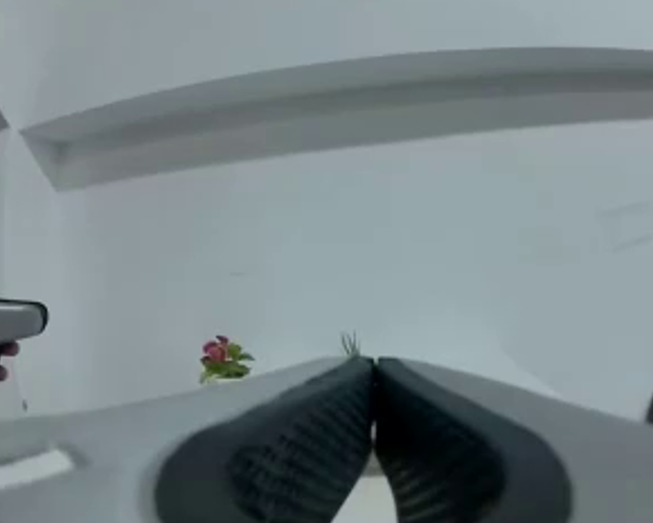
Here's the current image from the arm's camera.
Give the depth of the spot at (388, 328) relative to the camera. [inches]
That's 33.2 in.
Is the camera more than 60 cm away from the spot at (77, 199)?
yes
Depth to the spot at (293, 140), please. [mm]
About 840 mm.
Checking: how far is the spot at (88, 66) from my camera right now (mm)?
735 mm or so.
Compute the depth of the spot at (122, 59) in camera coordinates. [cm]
The depth is 72.1 cm.
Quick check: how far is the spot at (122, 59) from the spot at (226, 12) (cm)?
roughly 29.9 cm
